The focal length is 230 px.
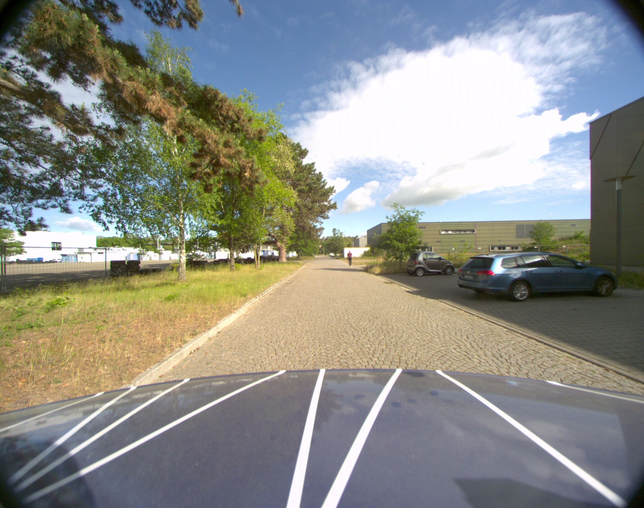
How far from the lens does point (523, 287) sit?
6.70m

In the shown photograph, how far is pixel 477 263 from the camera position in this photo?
750 cm

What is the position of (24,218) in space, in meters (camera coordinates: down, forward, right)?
(-1.24, 7.35, -9.71)

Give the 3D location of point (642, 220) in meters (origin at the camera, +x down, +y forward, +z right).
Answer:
(-2.11, 13.21, 18.65)

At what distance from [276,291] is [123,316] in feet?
19.7

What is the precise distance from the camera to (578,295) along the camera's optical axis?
6817 mm

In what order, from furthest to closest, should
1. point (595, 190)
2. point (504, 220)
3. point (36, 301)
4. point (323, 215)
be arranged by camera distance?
point (504, 220)
point (323, 215)
point (595, 190)
point (36, 301)

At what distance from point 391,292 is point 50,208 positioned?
40.2 ft

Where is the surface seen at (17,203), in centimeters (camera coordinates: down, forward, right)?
(-165, 697, -941)

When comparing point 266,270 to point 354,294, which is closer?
point 354,294

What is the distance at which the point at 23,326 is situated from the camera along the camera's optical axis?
4.40 m

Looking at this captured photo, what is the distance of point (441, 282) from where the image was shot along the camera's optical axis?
11.9 m

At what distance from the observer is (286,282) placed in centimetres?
1391

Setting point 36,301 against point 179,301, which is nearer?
point 179,301

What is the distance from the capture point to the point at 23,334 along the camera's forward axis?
3.97 meters

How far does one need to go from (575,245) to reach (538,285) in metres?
67.3

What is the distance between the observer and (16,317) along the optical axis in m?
4.64

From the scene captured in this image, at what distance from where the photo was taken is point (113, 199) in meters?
7.21

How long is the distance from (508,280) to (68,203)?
44.3ft

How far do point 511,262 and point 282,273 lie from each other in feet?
42.1

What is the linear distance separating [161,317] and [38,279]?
68.3 feet

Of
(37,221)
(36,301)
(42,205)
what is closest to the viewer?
(36,301)
